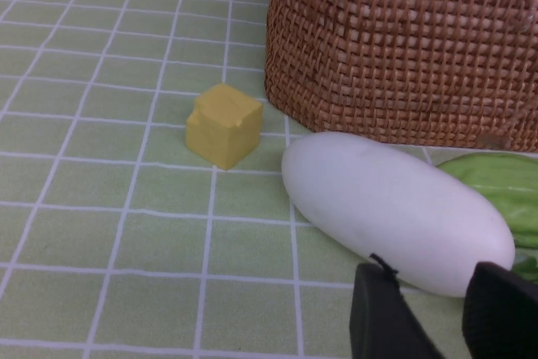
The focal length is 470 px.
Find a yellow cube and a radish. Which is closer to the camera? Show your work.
Yellow cube: at (224, 122), depth ~ 26.6 cm
Radish: at (383, 202), depth ~ 21.4 cm
Depths: 21.4 < 26.6
Closer: radish
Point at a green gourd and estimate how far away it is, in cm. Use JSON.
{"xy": [526, 184], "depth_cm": 23.6}
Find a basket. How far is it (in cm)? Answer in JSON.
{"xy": [418, 65], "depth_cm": 27.6}
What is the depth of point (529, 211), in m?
0.235
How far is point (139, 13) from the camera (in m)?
0.420
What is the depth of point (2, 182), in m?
0.266
